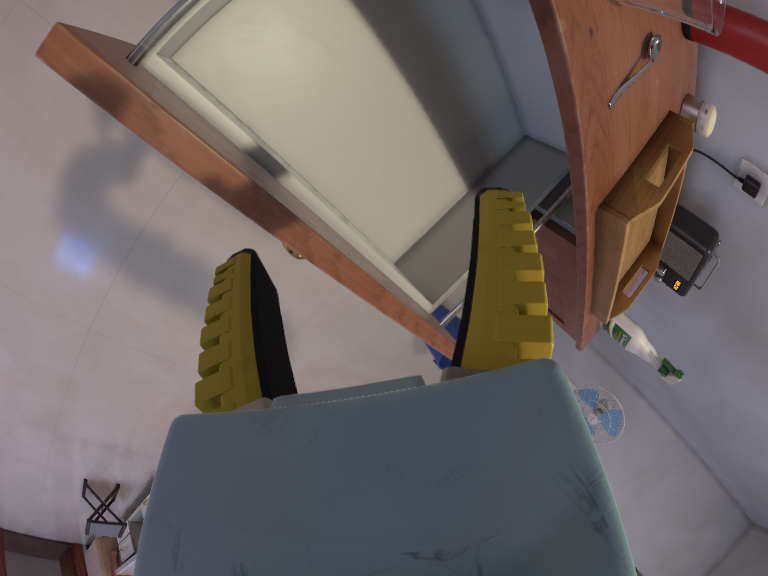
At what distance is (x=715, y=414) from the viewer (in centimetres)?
95.9

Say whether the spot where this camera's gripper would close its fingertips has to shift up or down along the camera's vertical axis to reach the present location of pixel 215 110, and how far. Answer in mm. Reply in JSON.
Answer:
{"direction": "up", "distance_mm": 109}

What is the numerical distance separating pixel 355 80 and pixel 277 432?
383 millimetres

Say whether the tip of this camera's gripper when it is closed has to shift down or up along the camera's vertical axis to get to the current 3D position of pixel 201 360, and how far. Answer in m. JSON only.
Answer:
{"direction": "down", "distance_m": 0.039}

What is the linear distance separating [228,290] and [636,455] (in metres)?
2.757

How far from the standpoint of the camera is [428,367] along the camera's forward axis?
2.183 metres

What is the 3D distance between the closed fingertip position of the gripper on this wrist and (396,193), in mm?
343

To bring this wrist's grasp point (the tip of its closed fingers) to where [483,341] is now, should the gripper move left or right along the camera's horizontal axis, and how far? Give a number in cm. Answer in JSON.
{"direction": "right", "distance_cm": 2.9}

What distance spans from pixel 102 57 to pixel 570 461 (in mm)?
194

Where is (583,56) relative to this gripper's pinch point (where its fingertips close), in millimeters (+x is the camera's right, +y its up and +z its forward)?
(161, 161, 38)

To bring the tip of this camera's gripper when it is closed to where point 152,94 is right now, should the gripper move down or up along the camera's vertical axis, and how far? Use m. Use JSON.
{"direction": "up", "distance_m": 0.073}

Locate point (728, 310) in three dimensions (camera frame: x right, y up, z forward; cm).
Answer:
(106.2, -6.9, 61.2)

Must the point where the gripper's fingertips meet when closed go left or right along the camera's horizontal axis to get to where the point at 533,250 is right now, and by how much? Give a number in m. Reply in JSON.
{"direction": "right", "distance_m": 0.051}

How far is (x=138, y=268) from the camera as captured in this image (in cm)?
82.4

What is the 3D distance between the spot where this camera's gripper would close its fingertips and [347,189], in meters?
0.301

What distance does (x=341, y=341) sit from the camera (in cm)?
153.7

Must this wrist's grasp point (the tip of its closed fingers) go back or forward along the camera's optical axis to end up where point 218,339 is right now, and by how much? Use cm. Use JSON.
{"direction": "back", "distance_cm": 4.6}

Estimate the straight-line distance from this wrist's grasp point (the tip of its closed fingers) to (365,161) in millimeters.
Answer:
302

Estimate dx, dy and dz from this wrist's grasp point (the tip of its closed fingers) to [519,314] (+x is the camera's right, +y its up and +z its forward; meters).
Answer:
(0.040, -0.024, -0.064)

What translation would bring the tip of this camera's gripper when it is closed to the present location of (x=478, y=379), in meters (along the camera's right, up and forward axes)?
(0.022, -0.032, -0.090)
